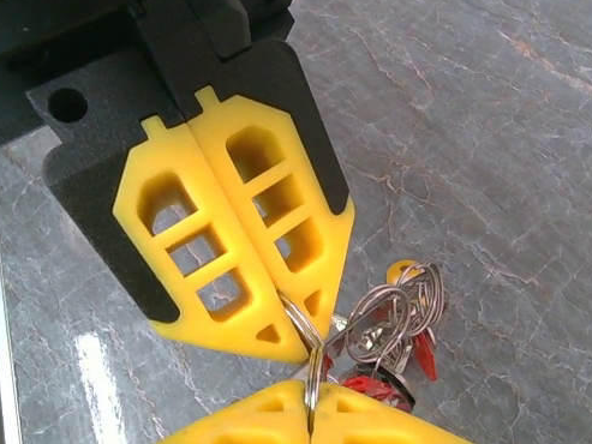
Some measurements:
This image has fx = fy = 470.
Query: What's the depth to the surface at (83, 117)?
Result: 8.8 centimeters
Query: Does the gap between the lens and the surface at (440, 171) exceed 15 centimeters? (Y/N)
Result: Y
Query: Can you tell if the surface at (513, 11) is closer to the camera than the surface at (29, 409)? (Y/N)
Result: N
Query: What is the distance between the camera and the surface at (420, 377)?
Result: 24.0 centimeters
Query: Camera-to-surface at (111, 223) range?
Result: 9.0 centimeters
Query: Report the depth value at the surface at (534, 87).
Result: 33.1 centimeters
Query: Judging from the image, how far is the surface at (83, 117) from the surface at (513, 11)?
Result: 38.7 centimeters
